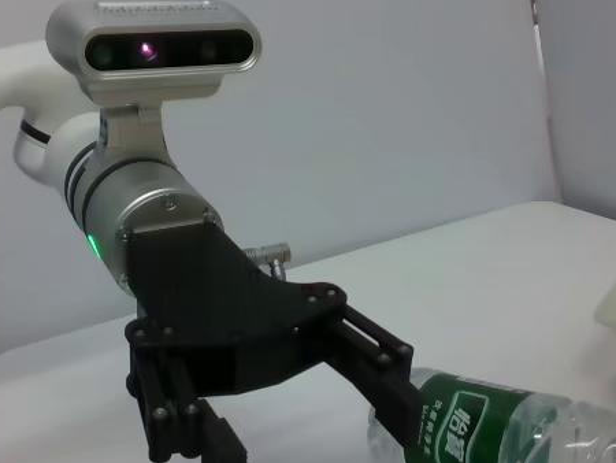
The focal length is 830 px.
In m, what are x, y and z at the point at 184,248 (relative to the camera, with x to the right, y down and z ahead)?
(-0.053, 0.007, 0.350)

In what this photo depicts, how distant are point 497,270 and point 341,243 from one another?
7.88 inches

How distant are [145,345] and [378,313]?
41.2cm

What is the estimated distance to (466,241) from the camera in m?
0.828

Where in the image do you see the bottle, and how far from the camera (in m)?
[522,454], 0.377 m

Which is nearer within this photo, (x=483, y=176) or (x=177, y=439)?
(x=177, y=439)

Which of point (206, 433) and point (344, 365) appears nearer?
point (206, 433)

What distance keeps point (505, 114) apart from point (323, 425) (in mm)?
478

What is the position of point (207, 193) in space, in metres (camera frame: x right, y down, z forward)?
(-0.102, -0.038, 0.839)

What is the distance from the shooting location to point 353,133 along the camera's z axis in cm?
85.6

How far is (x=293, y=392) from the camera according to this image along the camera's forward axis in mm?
581

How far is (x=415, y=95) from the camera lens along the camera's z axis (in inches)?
33.89

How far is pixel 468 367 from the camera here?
0.567m

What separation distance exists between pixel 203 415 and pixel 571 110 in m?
0.675

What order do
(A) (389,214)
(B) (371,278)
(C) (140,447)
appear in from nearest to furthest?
(C) (140,447), (B) (371,278), (A) (389,214)

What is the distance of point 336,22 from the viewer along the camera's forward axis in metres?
0.823

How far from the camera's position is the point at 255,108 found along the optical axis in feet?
2.714

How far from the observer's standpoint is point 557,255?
73.9cm
